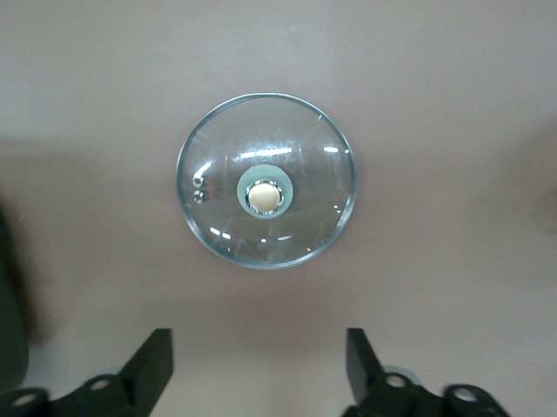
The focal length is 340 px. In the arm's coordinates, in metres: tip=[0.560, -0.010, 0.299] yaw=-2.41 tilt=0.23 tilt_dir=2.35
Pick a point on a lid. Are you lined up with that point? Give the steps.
Lid: pixel (267, 173)
Where the gripper would land: (269, 193)
Offset right in the image ~ -0.003 m
Offset up in the image ~ 0.021 m
Image right, in the arm's axes = (cos(yaw), sin(yaw)) = (cos(-2.41), sin(-2.41)) = (-0.744, -0.668)
Image up, in the arm's axes = (-sin(yaw), cos(yaw)) = (0.668, -0.744)
Move = offset right * image right + offset up * image up = -0.003 * (-0.744, -0.668) + 0.021 * (0.668, -0.744) = (0.016, -0.014) m
Target = tip + move = (0.560, -0.010) + (0.016, -0.014) = (0.576, -0.024) m
Distance to move = sqrt(0.016**2 + (-0.014)**2) = 0.021 m
Lined up (within 0.02 m)? 0.021 >= 0.02, so no
